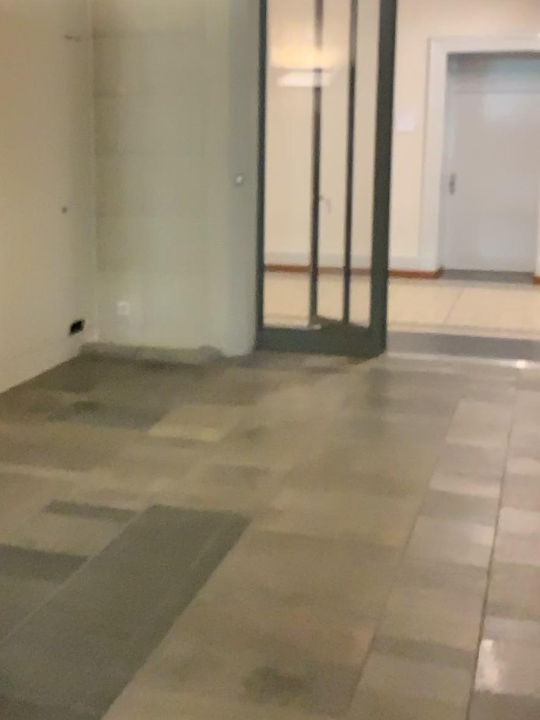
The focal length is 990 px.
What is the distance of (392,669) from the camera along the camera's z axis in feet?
9.63

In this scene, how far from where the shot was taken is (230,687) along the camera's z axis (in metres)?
2.81

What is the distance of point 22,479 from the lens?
170 inches

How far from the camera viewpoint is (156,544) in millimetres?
3739

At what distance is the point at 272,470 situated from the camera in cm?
453

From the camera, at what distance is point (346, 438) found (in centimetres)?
501

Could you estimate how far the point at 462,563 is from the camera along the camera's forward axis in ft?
11.9

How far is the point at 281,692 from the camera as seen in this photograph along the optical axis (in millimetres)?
2798

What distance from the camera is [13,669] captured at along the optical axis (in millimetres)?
2887
